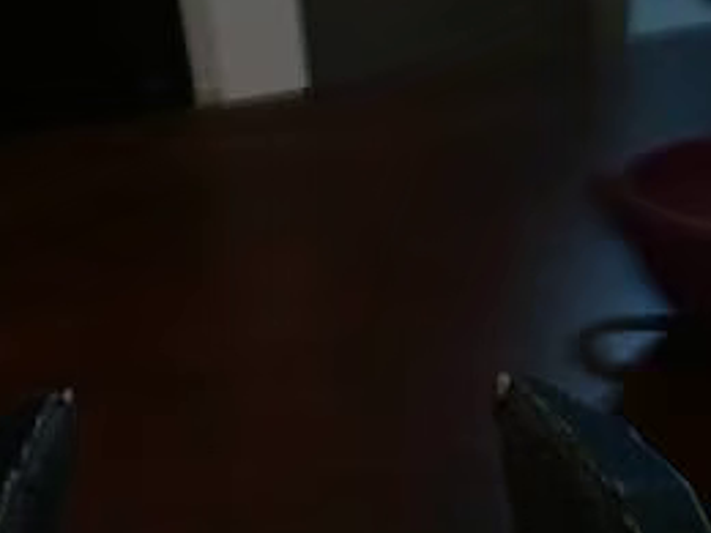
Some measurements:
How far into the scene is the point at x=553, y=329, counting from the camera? Roughly 454 mm.
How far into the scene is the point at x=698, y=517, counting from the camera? Roughly 87 mm.
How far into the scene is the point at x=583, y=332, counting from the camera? Roughly 450 mm.
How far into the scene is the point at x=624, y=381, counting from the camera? Roughly 419 mm.
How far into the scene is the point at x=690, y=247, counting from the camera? Roughly 405 mm.
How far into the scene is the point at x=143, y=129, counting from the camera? Roughly 755 mm.
